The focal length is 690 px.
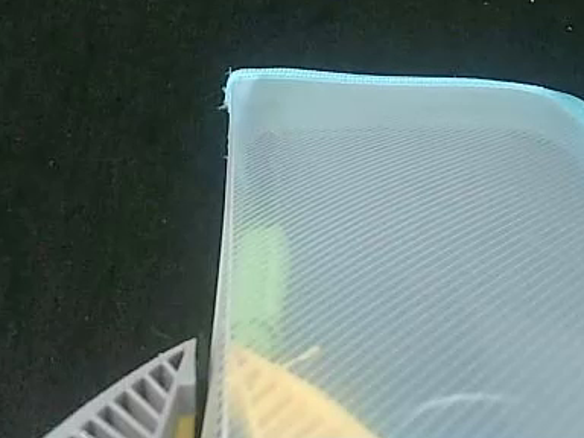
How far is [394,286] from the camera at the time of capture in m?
0.204

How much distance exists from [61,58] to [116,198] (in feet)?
0.195

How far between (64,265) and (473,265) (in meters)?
0.146

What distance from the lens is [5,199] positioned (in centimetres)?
25.9

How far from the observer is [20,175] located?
0.857 ft

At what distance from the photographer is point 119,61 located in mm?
271

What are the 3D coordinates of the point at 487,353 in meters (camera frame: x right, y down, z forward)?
(0.053, 0.037, 0.189)

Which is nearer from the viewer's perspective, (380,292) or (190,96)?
(380,292)

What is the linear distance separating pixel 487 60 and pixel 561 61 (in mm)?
29

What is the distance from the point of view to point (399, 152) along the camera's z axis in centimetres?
24.9

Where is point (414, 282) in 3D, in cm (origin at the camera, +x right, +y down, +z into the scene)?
(3.7, 1.9, 20.6)

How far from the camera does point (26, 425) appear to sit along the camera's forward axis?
0.242m

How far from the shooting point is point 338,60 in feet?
0.896

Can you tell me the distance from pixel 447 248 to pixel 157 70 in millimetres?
132

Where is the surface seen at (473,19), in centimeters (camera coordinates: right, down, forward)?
(7.0, -7.7, 27.7)

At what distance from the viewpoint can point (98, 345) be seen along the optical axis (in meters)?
0.249

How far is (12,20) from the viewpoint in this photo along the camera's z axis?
273 millimetres

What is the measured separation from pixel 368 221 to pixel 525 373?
68mm

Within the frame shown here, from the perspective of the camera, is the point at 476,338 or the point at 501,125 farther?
the point at 501,125
